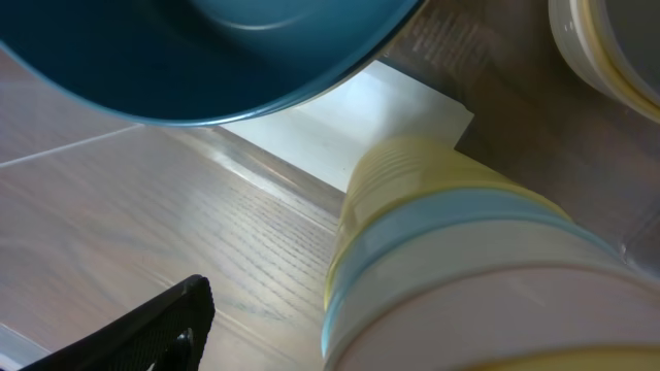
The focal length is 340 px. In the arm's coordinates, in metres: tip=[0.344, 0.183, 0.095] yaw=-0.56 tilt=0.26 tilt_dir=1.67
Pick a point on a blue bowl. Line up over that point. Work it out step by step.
Blue bowl: at (177, 62)
Where the gripper would land: (356, 204)
Error right in the image ≈ -0.071 m
Error up in the image ≈ 0.074 m
Image right, in the arm's axes = (cos(yaw), sin(yaw)) = (cos(-0.56), sin(-0.56)) = (0.847, -0.531)
Image up, in the arm's axes = (-sin(yaw), cos(yaw)) = (0.531, 0.847)
Move = error right × image right + error up × image up = -0.071 × (0.847, -0.531) + 0.074 × (0.531, 0.847) = (-0.021, 0.100) m
Goal = tip + move = (0.344, 0.183) + (-0.021, 0.100) = (0.323, 0.283) m
Distance to move = √((-0.021)² + 0.100²) = 0.102 m
Lined up before moving (within 0.02 m)? 0.102 ≥ 0.02, so no
